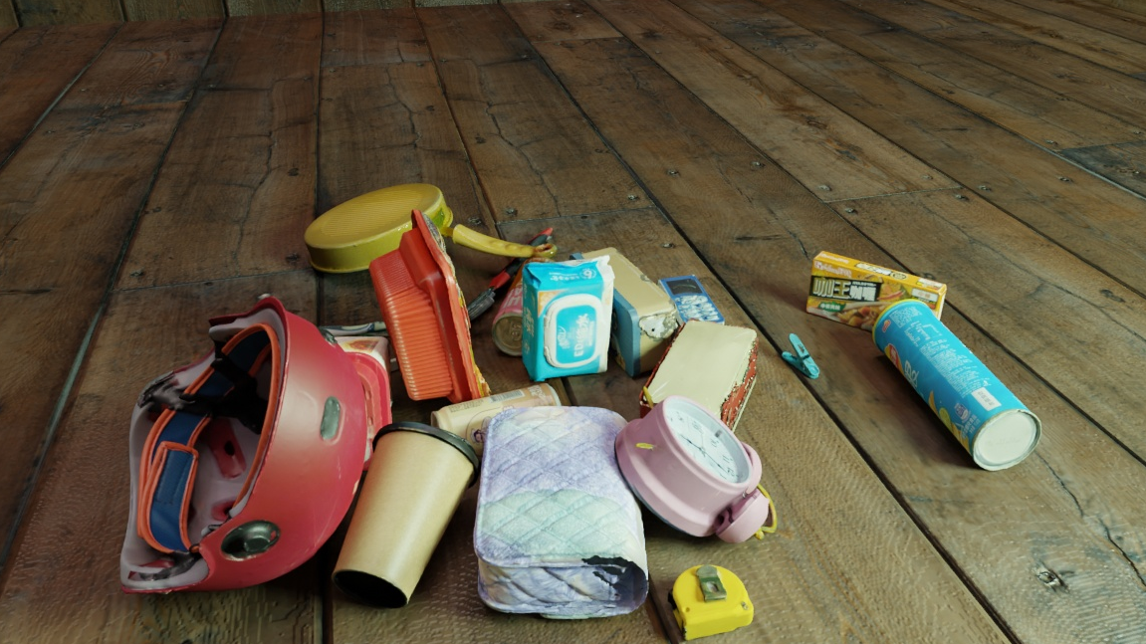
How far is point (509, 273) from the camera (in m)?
1.156
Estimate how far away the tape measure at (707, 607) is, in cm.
70.3
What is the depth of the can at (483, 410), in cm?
86.5
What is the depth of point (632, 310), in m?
1.009
